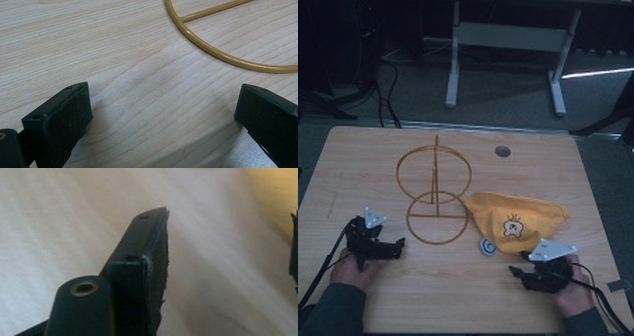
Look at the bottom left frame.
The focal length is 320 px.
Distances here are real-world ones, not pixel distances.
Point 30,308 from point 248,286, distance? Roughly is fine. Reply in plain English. Going straight from point 30,308 to point 248,286 covers 86 millimeters.
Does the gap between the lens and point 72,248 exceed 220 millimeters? No
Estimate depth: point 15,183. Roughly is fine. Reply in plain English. Seen from the camera, point 15,183 lies at a depth of 158 millimeters.
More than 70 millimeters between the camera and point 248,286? Yes
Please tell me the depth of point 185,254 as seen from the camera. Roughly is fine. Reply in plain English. From the viewpoint of this photo, point 185,254 is 137 millimeters away.
